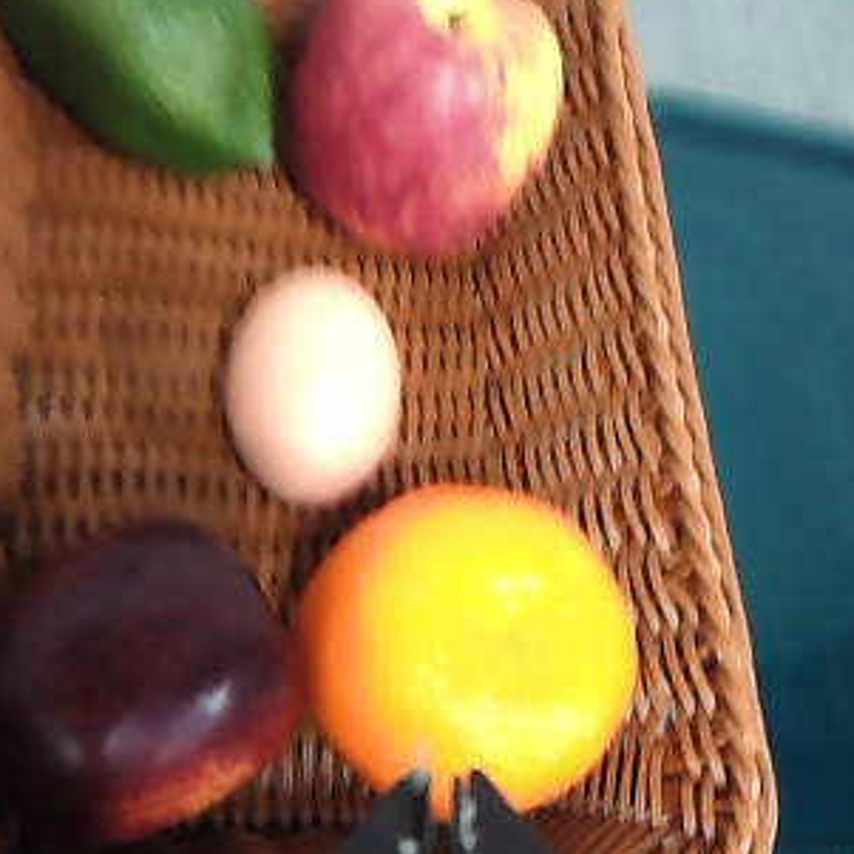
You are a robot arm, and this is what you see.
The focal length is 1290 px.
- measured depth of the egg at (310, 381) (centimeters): 30.7
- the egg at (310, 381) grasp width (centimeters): 4.3
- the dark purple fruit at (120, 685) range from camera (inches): 9.5
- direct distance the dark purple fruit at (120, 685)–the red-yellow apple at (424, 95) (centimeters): 16.4
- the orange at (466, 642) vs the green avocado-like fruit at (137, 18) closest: orange
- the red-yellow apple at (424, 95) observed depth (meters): 0.317
